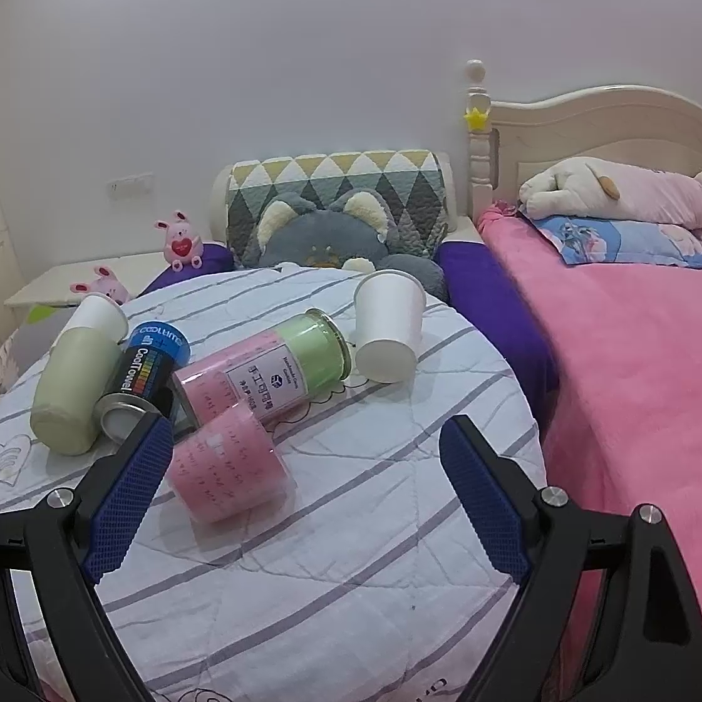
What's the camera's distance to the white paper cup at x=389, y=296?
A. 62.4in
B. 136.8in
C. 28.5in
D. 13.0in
D.
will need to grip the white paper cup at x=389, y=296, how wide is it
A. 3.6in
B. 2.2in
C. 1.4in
B.
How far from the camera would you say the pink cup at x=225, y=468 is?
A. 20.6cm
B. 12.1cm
A.
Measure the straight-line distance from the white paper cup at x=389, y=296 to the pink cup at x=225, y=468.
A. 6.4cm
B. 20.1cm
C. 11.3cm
B.
